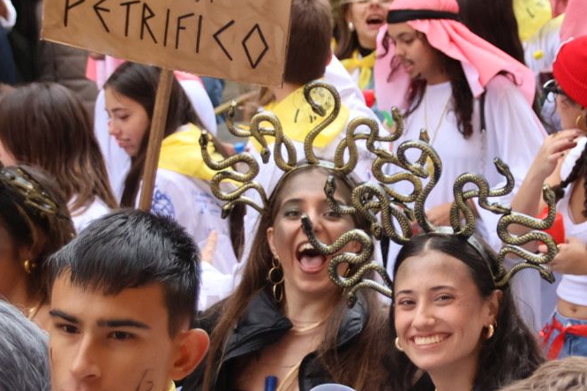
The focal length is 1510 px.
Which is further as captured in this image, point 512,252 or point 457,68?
point 457,68

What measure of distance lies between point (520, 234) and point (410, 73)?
2684 millimetres

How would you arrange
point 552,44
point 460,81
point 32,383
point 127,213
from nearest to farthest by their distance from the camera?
point 127,213, point 32,383, point 460,81, point 552,44

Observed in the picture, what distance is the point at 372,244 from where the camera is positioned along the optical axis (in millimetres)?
4024

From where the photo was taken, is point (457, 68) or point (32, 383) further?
point (457, 68)

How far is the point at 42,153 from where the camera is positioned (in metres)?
6.11

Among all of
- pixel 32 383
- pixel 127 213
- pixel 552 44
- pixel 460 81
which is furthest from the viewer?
pixel 552 44

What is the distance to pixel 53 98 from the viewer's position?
20.1 feet

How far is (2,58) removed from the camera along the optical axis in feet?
32.0

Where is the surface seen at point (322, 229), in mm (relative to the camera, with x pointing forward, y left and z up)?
(4400, -85, -101)

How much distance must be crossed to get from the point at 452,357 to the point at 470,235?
13.3 inches

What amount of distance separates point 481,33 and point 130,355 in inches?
184

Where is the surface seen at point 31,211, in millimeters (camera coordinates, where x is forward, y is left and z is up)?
(5011, 858, -53)

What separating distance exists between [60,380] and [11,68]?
7.36 meters

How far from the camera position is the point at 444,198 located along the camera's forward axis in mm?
6833

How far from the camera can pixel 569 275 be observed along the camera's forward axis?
17.4 feet

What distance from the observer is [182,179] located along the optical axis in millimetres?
6352

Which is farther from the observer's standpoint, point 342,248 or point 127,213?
point 342,248

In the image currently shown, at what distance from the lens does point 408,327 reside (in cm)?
368

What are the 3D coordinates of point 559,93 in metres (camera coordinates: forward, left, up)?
(5.73, -1.01, 0.39)

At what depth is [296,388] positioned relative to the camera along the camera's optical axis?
14.0ft

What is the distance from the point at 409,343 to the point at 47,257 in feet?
5.66

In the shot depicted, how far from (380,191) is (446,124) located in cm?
296
